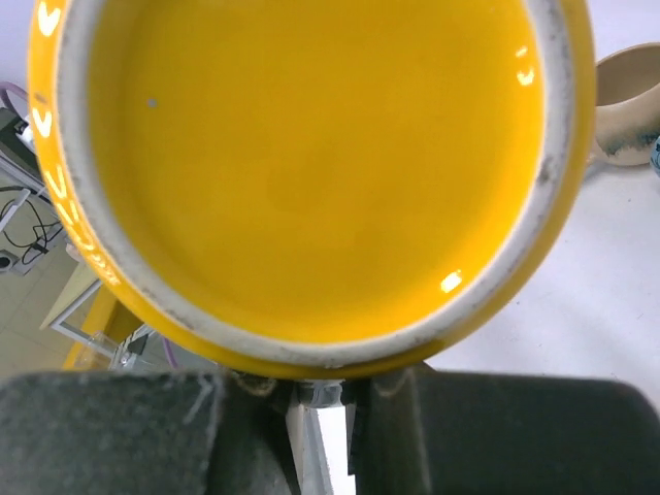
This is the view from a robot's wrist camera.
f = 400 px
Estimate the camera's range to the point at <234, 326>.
66 mm
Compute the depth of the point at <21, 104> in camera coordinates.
682 mm
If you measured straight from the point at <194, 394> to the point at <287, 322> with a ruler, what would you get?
35 mm
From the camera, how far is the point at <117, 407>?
32 mm
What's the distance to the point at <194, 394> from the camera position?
33 mm
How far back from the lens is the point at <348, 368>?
68 mm
